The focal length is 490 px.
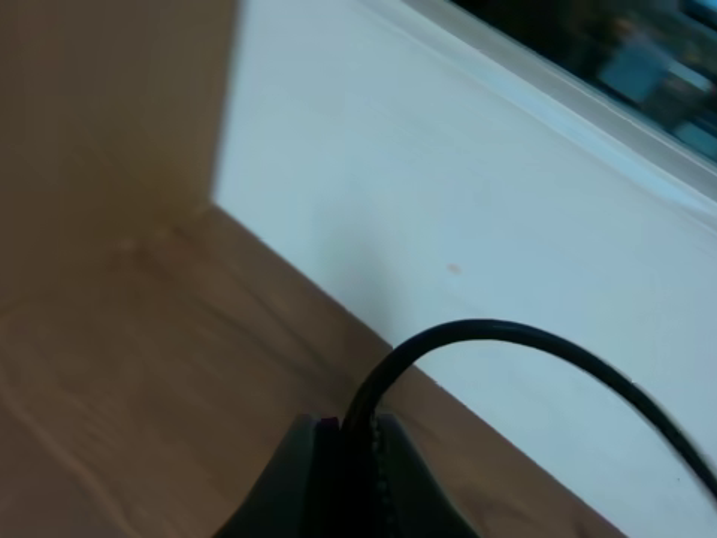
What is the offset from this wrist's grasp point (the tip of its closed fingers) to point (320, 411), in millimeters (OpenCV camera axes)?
(-42, 131, 464)

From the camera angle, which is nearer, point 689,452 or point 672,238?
point 672,238

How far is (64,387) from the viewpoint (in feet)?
1.581

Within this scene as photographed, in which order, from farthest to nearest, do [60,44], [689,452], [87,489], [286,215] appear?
[286,215]
[689,452]
[87,489]
[60,44]

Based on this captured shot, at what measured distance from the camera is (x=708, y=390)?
0.442 m

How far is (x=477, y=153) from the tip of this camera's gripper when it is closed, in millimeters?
407

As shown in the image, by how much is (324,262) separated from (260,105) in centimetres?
21.2

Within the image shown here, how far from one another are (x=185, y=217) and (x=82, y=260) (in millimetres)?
153

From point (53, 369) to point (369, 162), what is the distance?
39.6cm

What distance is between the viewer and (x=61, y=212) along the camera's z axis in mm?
501

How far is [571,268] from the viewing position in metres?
0.461

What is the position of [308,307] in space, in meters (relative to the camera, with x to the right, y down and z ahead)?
(-0.068, 0.051, 0.650)

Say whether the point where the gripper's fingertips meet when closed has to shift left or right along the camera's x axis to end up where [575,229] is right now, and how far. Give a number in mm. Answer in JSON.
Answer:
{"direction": "right", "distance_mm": 199}

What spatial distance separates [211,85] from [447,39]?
0.931 feet

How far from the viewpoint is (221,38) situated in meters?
0.528

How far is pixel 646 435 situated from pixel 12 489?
604 millimetres

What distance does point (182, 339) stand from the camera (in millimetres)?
560

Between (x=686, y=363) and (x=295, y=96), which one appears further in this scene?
(x=295, y=96)

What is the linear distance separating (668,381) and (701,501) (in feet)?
0.501

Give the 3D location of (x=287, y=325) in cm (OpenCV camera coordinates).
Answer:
(-9.2, 7.2, 62.1)

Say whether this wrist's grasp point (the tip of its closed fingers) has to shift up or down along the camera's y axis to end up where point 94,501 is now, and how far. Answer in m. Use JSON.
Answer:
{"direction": "down", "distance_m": 0.176}

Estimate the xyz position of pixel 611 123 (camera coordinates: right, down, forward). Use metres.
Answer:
(0.210, -0.121, 0.404)

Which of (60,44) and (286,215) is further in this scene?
(286,215)

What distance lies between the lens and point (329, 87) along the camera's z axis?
0.514 m

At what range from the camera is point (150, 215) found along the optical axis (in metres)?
0.621

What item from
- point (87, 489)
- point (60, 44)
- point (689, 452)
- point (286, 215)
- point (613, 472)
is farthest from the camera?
point (286, 215)

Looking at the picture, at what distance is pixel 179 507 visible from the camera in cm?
44.7
